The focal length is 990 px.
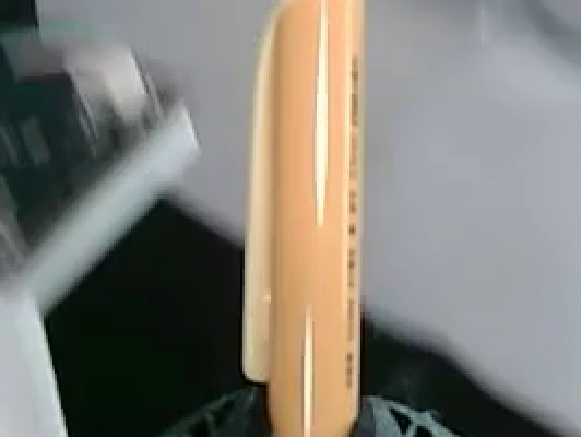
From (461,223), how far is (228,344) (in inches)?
6.88

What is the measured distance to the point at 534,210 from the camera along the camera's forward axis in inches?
19.37

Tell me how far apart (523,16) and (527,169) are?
0.256ft

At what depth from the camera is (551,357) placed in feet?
1.74

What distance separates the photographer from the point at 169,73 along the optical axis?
61.0 cm

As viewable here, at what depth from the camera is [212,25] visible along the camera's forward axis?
56.9 cm

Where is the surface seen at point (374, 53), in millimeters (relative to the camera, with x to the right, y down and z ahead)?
(43, -84, 507)

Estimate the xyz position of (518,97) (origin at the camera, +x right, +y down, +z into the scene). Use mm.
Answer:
(108, -58, 467)

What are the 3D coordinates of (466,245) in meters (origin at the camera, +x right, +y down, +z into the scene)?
(0.095, 0.015, 0.529)

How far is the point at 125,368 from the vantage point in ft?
1.95

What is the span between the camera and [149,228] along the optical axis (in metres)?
0.69

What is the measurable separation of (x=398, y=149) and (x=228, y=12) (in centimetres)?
12.4

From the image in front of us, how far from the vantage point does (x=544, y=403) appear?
0.55 metres

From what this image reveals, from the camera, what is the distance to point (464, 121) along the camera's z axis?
0.49 metres

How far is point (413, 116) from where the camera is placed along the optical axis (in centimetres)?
51.0
